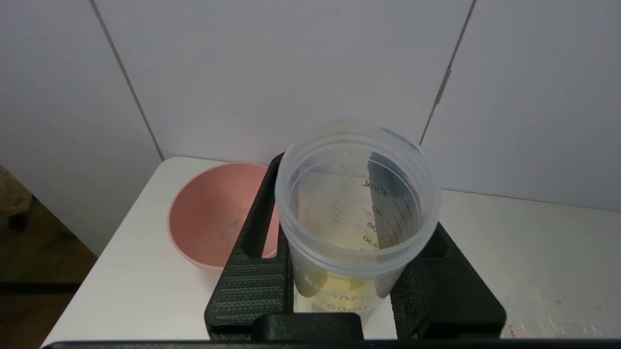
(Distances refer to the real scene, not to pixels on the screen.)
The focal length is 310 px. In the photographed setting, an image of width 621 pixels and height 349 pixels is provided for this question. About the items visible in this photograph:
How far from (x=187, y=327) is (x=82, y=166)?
16.16 inches

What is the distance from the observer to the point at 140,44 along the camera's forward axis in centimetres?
36.9

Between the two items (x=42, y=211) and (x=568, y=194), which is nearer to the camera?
(x=568, y=194)

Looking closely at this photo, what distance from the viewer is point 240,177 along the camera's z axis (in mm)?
421

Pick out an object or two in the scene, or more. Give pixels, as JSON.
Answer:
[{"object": "yellow-tipped tube", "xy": [357, 214]}]

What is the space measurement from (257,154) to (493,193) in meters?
0.365

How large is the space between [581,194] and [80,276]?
1424mm

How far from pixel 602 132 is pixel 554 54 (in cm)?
13.6

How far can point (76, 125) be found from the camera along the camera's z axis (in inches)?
19.41

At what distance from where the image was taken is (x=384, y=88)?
36.9 centimetres

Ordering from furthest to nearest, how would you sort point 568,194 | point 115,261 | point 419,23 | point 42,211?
point 42,211 → point 568,194 → point 115,261 → point 419,23

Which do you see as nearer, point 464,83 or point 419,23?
point 419,23

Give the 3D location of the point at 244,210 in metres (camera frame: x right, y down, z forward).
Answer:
(-0.087, 0.053, 0.430)

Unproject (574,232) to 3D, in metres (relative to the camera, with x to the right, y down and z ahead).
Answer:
(0.376, 0.085, 0.436)

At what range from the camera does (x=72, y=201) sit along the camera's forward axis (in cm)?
69.8

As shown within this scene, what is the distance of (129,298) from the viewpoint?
0.374 m

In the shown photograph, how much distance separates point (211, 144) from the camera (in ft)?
1.592

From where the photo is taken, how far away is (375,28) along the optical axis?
31.8cm
